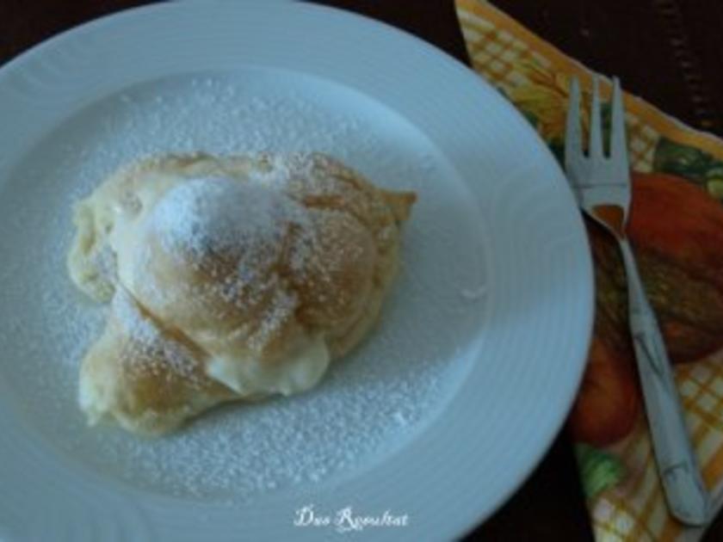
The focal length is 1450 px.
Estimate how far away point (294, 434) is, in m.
0.418
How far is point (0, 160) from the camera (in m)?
0.463
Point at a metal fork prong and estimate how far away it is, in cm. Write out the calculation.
Pixel: (573, 126)
Endpoints: (569, 170), (575, 77)
Size in the image = sqrt((575 - 569)^2 + (170 - 77)^2) = 93 px
Physical size: about 3.2 cm
Distance = focal length * physical size / size in the image = 1450 * 3.2 / 93 = 49.9 cm
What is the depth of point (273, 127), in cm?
49.2
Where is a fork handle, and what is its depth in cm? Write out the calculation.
Pixel: (664, 406)
Endpoints: (622, 241), (695, 525)
Size in the image = sqrt((695 - 622)^2 + (525 - 241)^2) = 293 px
Physical size: about 8.8 cm
Distance = focal length * physical size / size in the image = 1450 * 8.8 / 293 = 43.5 cm
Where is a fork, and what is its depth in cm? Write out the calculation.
Pixel: (644, 328)
Endpoints: (575, 80), (692, 524)
Size in the image = sqrt((692 - 575)^2 + (524 - 80)^2) = 459 px
Physical size: about 14.4 cm
Distance = focal length * physical size / size in the image = 1450 * 14.4 / 459 = 45.5 cm
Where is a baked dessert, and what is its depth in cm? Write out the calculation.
Pixel: (228, 280)
Endpoints: (83, 360), (414, 197)
Size in the image = sqrt((414 - 83)^2 + (360 - 197)^2) = 369 px
Physical size: about 10.7 cm
Distance = focal length * physical size / size in the image = 1450 * 10.7 / 369 = 42.0 cm
